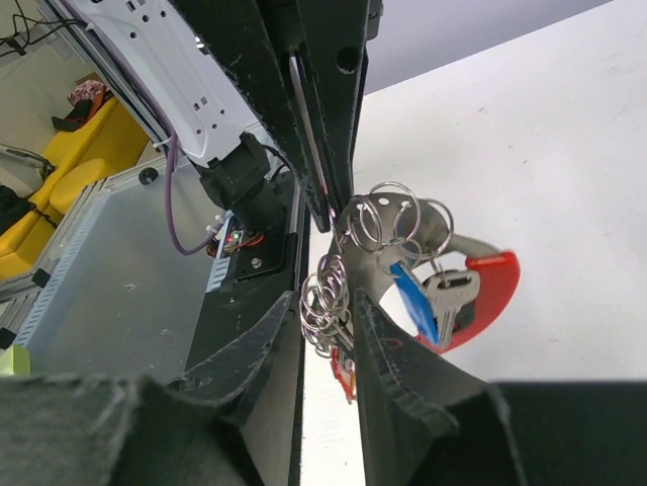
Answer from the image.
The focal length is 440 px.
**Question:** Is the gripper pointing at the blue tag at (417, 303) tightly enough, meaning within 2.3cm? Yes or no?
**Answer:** no

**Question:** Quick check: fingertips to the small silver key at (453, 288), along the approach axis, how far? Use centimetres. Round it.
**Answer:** 2

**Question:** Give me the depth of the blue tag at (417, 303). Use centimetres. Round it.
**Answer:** 18

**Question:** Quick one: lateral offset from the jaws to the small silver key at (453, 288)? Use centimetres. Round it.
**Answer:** right 5

